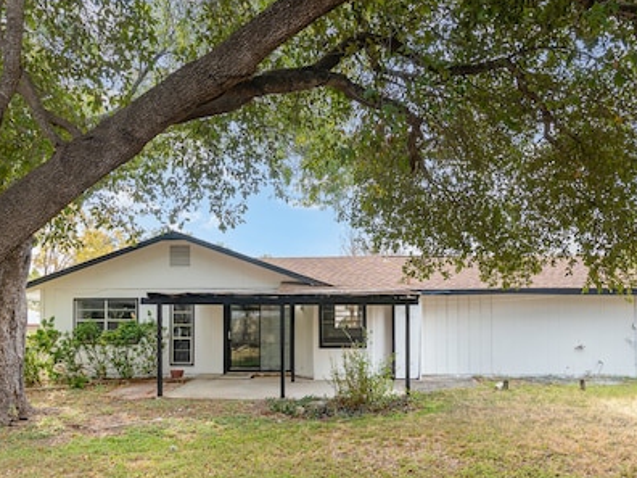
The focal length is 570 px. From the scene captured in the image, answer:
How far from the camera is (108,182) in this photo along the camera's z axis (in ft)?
32.7

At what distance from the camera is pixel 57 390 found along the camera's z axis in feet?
42.8

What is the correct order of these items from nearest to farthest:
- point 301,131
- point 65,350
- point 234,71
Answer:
1. point 234,71
2. point 301,131
3. point 65,350

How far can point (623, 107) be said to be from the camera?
239 inches

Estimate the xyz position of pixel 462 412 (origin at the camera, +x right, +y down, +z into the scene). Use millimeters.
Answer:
(2420, 2915, 9730)

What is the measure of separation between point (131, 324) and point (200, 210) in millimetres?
5484

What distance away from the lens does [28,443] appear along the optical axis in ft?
26.9

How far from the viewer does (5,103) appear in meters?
4.33

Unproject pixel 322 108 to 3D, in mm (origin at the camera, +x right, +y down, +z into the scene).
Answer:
(57, -1883, 8175)

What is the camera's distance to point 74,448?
309 inches

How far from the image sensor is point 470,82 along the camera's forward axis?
6073 mm

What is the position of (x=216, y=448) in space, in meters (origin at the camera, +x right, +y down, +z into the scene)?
(-1.36, 2.78, 7.71)

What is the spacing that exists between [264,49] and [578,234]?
4365mm

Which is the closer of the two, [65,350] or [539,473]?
[539,473]

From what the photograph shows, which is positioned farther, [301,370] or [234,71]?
[301,370]

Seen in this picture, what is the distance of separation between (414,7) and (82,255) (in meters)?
23.6

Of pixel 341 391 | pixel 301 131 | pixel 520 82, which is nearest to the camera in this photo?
pixel 520 82

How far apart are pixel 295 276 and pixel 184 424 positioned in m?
5.50

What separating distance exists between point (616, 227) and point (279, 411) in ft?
20.8

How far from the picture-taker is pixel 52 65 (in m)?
6.79

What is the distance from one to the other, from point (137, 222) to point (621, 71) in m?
8.66

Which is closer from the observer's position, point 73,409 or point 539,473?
point 539,473

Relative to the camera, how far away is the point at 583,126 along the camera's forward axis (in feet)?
20.2
